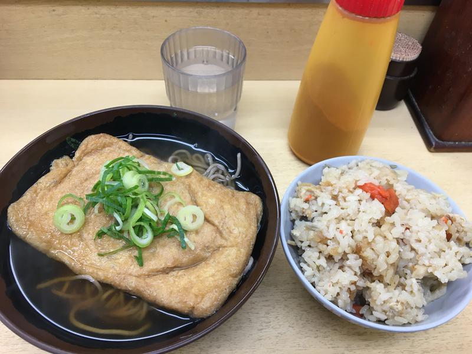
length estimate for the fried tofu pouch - 156 millimetres.
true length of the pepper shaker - 69 millimetres.
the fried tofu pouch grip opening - 90 millimetres.
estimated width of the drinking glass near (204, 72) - 73 millimetres.
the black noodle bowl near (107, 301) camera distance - 336 millimetres.
